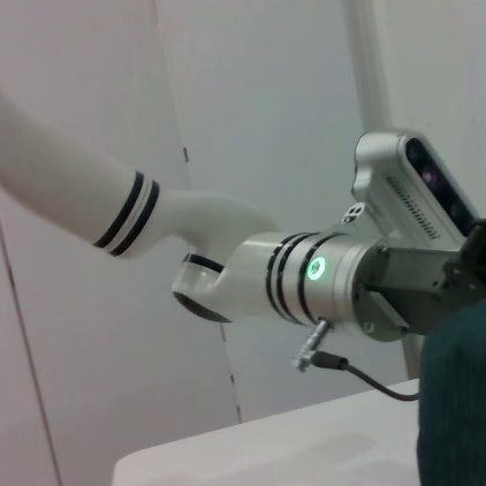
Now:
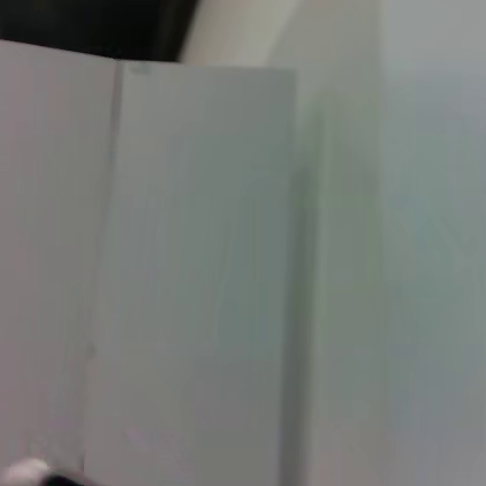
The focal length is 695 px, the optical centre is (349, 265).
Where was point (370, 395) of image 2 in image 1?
[458, 99]
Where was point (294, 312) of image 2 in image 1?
[359, 52]
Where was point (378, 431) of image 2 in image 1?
[472, 129]
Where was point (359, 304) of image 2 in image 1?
[432, 13]
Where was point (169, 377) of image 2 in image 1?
[257, 138]
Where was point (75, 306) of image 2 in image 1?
[152, 88]
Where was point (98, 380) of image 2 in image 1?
[193, 153]
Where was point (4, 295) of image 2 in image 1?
[84, 89]
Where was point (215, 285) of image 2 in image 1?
[277, 39]
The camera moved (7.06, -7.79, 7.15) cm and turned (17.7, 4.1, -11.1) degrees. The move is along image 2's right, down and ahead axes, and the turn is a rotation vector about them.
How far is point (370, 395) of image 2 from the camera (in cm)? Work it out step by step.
In image 1: (458, 99)
Lens distortion: small
Corrected for the turn = (458, 99) rotated by (-17.7, -4.1, 11.1) degrees = (414, 335)
Shift in y = 335 - 395 = -60 px
Pixels from centre = 335 - 265 = 70 px
Depth = (focal length × move down - pixels from centre × move ahead) / shift = (695 × (-7.79) - 70 × 7.15) / (-60) = (-5414.05 - 500.5) / (-60) = -5914.55 / (-60) = 98.6 cm
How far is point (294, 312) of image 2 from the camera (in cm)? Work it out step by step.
In image 1: (359, 52)
Lens distortion: small
Corrected for the turn = (359, 52) rotated by (-17.7, -4.1, 11.1) degrees = (329, 273)
Shift in y = 273 - 312 = -39 px
Pixels from centre = 273 - 265 = 8 px
Depth = (focal length × move down - pixels from centre × move ahead) / shift = (695 × (-7.79) - 8 × 7.15) / (-39) = (-5414.05 - 57.2) / (-39) = -5471.25 / (-39) = 140.3 cm
